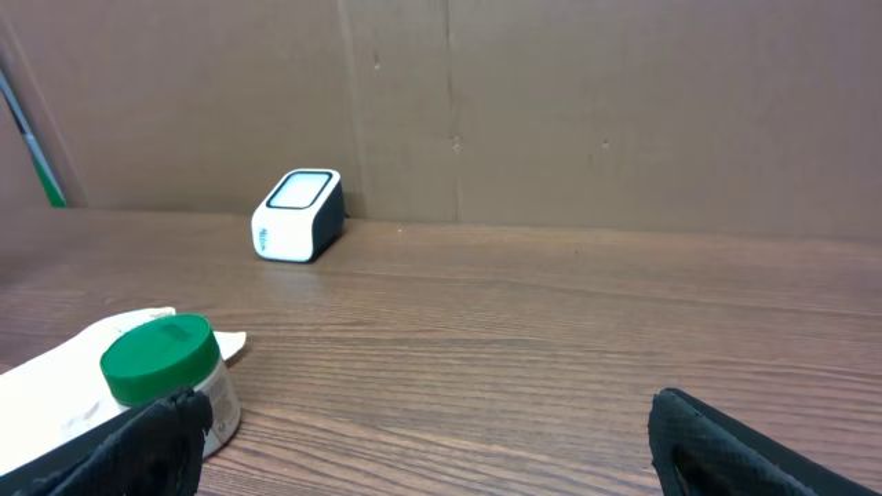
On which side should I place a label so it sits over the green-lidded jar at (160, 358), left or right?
Left.
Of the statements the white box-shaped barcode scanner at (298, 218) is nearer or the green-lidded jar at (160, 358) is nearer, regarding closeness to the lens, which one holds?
The green-lidded jar is nearer.
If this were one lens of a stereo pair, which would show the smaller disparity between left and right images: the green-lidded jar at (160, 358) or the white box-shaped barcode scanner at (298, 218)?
The white box-shaped barcode scanner.
